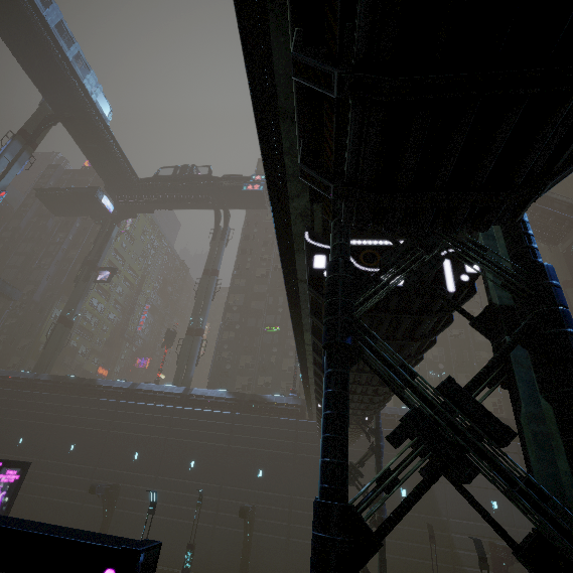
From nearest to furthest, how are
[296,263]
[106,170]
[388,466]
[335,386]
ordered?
1. [335,386]
2. [388,466]
3. [296,263]
4. [106,170]

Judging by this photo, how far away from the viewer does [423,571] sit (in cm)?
2261

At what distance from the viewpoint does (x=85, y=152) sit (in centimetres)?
4241

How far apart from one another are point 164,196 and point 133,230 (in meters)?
32.2

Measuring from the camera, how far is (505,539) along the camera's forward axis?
12.3 ft

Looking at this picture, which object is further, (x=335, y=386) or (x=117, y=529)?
(x=117, y=529)

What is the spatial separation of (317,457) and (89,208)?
50120 mm

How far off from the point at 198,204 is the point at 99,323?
114ft

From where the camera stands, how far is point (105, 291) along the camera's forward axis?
6564 centimetres

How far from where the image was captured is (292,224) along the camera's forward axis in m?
7.63

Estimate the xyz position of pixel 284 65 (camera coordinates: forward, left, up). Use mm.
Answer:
(4868, 39, 3224)

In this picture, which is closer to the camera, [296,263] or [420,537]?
[296,263]

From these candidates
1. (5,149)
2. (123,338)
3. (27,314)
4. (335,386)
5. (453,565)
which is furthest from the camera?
(123,338)

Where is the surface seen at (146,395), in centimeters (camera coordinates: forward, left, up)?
(3204, 1435, -1114)

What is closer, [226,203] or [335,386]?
[335,386]

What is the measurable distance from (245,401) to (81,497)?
16273 millimetres

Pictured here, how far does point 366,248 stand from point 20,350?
6072 centimetres

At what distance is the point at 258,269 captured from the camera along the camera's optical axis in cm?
5263

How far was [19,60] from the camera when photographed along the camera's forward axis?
33.4m

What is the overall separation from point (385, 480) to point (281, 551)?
88.0 ft

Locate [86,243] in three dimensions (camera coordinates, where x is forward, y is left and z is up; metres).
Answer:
(59.46, 37.58, 8.06)

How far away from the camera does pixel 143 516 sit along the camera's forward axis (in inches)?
1015

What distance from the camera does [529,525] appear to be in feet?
77.9
